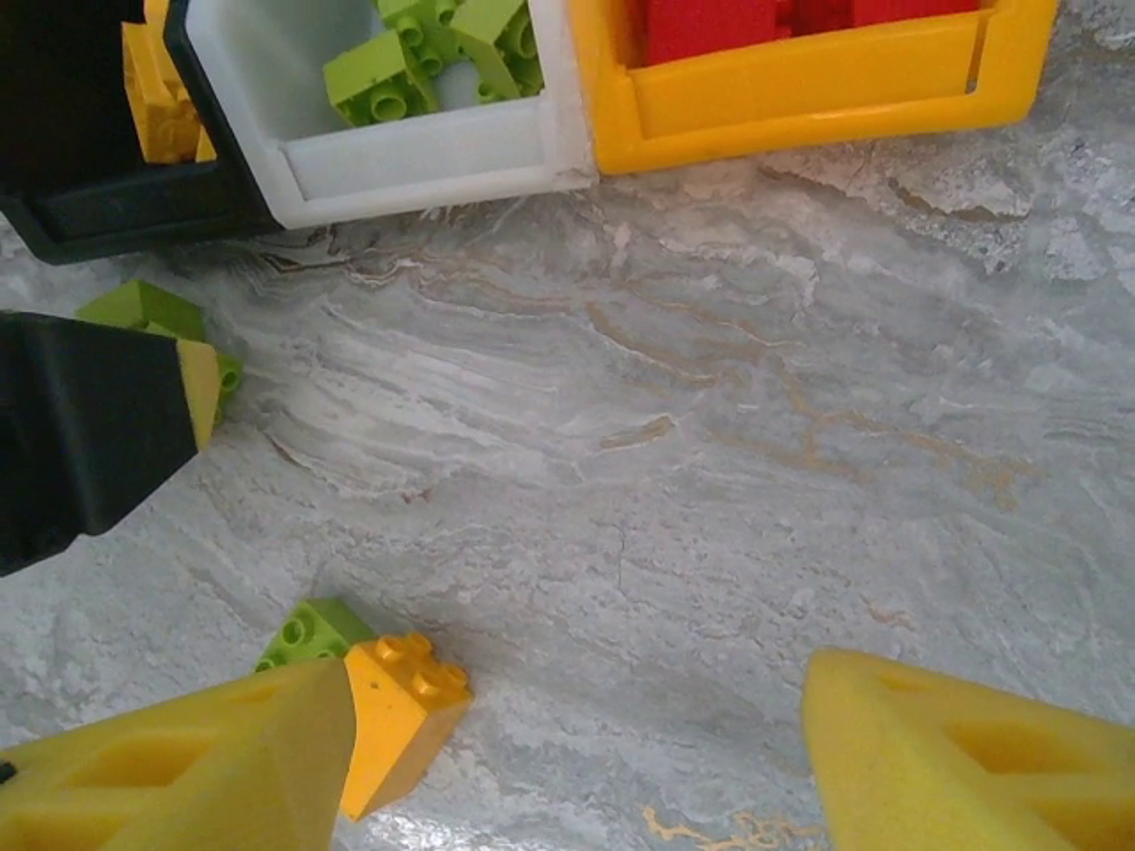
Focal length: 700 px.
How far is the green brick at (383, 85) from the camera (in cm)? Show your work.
Physical size ≈ 3.4 cm
Edge pixels: (337, 111), (420, 66)
Size in pixels = √((420 − 337)² + (111 − 66)²) = 94 px
Depth = focal length × physical size ÷ size in pixels = 700 × 3.4 ÷ 94 = 25.3 cm
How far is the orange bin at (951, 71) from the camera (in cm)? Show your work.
Physical size ≈ 11.9 cm
Edge pixels: (584, 86), (1036, 86)
Size in pixels = 1036 − 584 = 452 px
Depth = focal length × physical size ÷ size in pixels = 700 × 11.9 ÷ 452 = 18.4 cm
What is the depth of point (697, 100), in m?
0.195
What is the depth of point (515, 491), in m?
0.234
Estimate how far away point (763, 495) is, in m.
0.210
